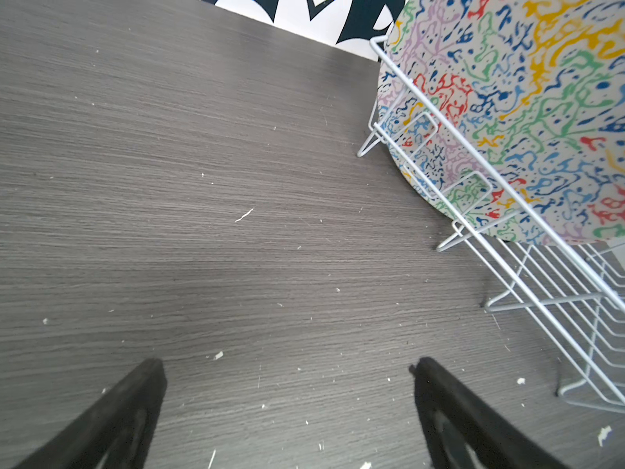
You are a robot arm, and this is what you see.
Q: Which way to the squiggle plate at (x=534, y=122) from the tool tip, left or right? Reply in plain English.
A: To center on the squiggle plate at (x=534, y=122), the arm must translate right.
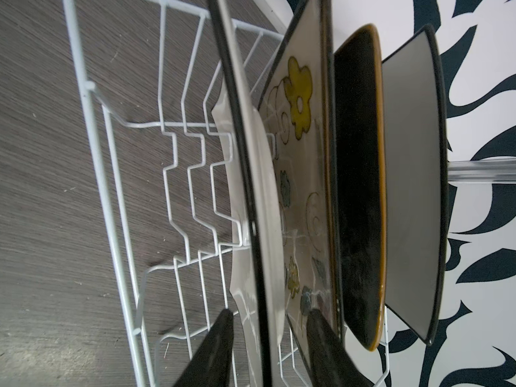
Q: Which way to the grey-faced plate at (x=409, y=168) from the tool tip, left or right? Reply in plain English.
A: To center on the grey-faced plate at (x=409, y=168), the arm must translate right.
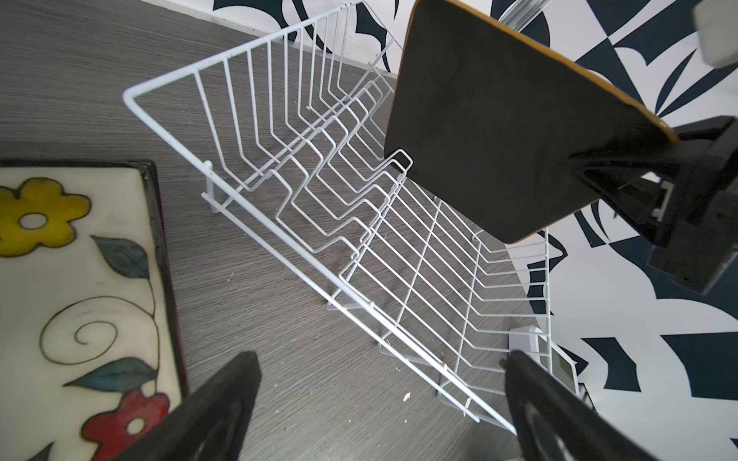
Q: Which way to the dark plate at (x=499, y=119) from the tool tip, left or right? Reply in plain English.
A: To center on the dark plate at (x=499, y=119), the arm must translate right.
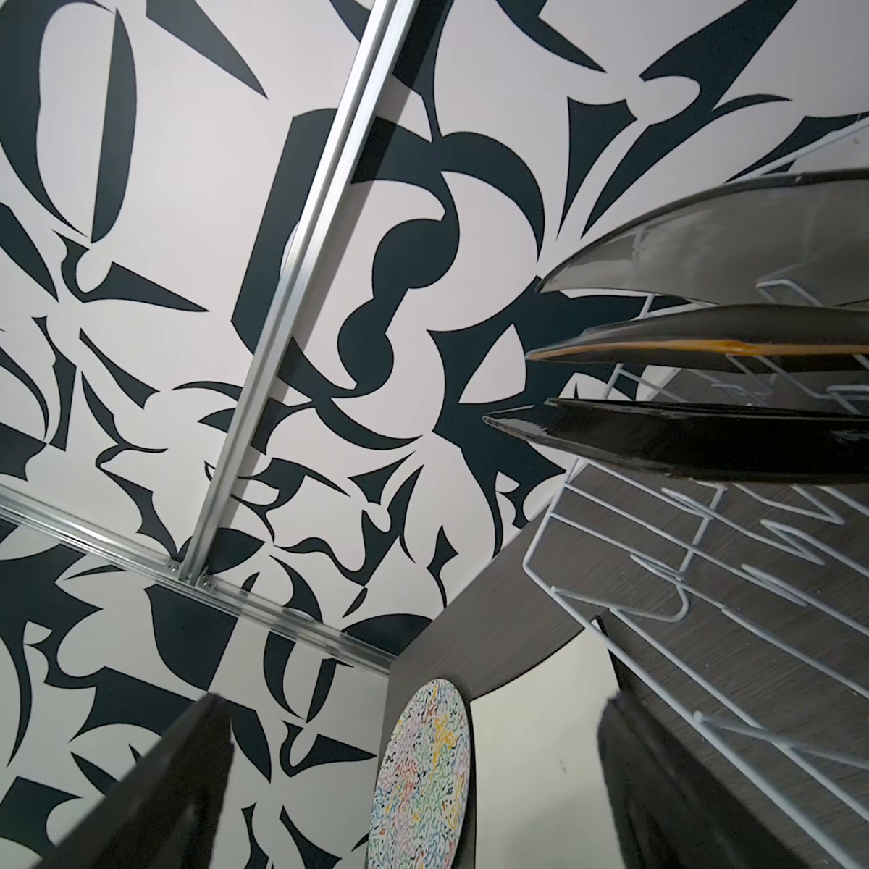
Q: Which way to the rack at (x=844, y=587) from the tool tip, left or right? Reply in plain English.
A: To center on the rack at (x=844, y=587), the arm must translate right.
